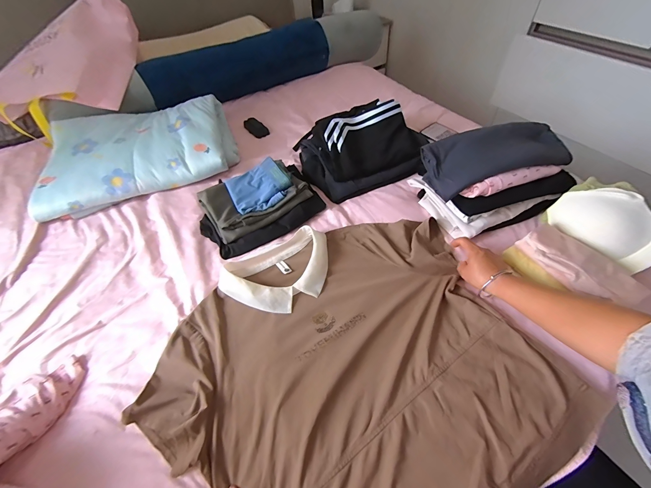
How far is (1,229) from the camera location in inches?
31.50

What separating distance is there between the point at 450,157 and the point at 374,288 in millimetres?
326

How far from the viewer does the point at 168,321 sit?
22.82 inches

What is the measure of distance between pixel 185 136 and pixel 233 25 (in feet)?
2.750

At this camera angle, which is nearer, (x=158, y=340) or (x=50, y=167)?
(x=158, y=340)

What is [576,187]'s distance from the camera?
0.632 m

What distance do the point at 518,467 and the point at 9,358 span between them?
34.30 inches

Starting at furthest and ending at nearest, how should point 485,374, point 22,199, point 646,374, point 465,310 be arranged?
point 22,199 → point 465,310 → point 485,374 → point 646,374

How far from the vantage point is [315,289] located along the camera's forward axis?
58.4cm

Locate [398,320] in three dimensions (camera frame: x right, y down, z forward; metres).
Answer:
(0.133, 0.140, 0.541)

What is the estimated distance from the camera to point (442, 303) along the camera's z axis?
1.843 ft

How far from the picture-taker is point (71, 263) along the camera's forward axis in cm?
68.4

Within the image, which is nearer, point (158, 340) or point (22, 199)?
point (158, 340)

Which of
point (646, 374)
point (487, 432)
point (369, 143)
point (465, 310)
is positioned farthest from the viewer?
point (369, 143)

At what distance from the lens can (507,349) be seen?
1.634 feet

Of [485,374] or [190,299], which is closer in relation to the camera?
[485,374]

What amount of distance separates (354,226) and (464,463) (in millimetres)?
460

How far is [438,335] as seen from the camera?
524 millimetres

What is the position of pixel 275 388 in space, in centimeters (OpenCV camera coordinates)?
(-8.1, 23.6, 48.2)

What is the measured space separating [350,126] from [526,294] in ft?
1.870

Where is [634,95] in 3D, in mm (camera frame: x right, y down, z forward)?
(1033, -496, 987)

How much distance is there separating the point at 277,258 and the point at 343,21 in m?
1.014

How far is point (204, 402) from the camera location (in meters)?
0.465
